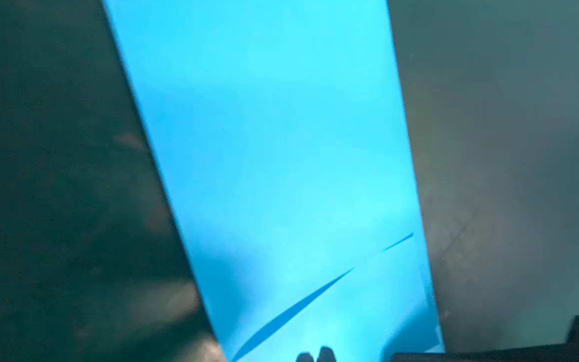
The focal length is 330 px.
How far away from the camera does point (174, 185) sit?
104 millimetres

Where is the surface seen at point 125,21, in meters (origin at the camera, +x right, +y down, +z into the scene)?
(-0.045, -0.041, 0.093)

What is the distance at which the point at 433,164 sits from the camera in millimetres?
155

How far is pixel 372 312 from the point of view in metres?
0.15

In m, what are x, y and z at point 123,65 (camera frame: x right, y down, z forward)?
(-0.046, -0.030, 0.095)

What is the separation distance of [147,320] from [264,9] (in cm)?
9.8

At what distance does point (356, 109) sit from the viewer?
0.13 m

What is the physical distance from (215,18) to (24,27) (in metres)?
0.05

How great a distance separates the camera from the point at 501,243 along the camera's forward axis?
188mm

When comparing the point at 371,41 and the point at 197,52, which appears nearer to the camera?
the point at 197,52

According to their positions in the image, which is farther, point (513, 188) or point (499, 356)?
point (513, 188)

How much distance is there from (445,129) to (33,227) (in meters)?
0.16

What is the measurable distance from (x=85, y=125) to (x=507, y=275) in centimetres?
22.2

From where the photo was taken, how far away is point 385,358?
0.501 ft

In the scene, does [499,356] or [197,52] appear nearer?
[197,52]

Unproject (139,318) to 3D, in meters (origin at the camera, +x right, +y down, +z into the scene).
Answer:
(-0.044, 0.037, 0.104)

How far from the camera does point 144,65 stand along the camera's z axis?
96mm

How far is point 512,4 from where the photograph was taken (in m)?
0.17

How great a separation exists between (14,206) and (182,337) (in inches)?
2.27

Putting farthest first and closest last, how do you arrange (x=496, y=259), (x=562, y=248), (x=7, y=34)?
(x=562, y=248), (x=496, y=259), (x=7, y=34)

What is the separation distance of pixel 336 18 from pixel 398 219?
84mm

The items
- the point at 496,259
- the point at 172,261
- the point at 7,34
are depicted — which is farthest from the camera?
the point at 496,259

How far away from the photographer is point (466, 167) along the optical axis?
0.547 ft
